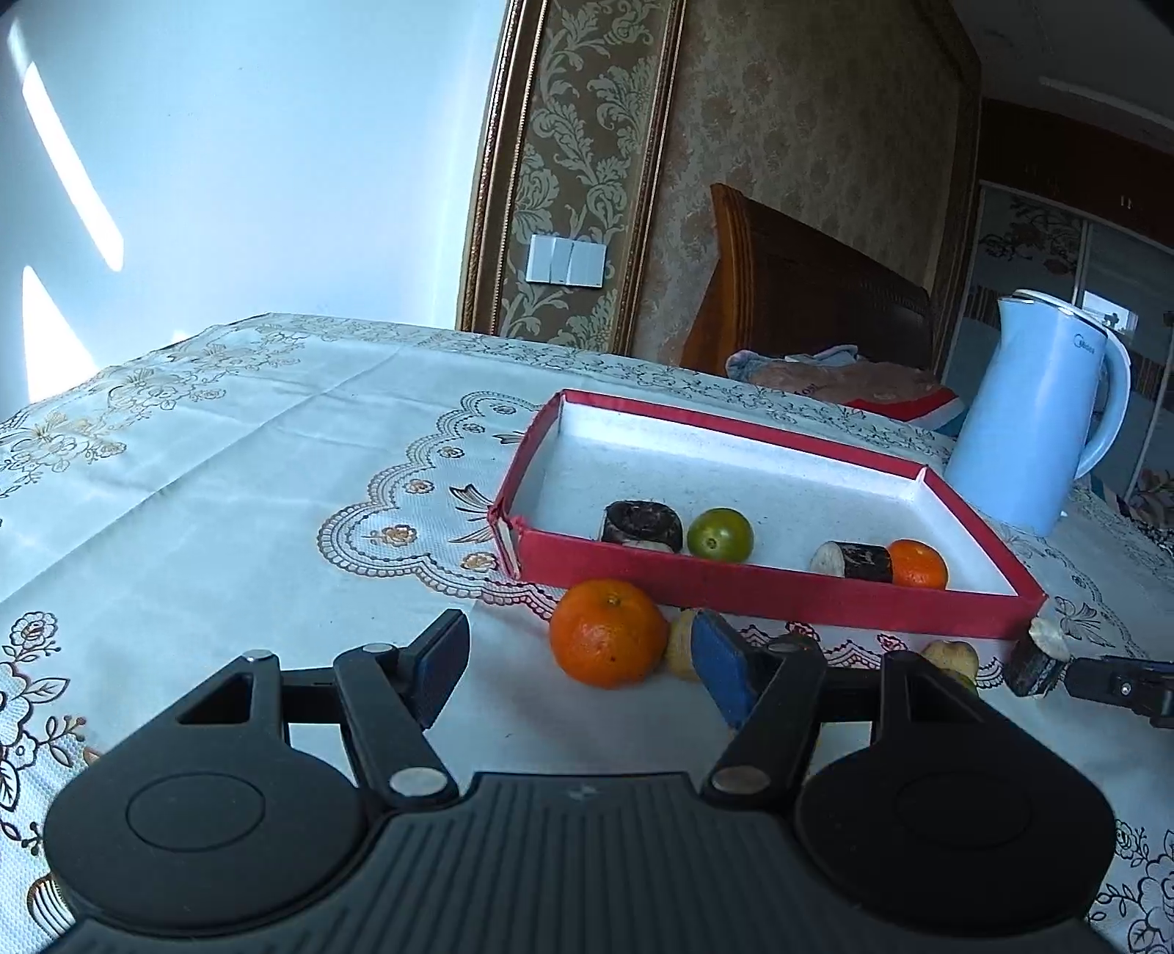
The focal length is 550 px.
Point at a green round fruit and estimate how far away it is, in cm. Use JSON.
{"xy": [719, 534], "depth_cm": 26.4}
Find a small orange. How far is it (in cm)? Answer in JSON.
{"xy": [609, 634], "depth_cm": 18.7}
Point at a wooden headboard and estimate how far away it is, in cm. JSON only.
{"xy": [789, 289], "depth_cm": 136.4}
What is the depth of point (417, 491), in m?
0.30
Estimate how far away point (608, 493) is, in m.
0.34
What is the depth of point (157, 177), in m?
0.55
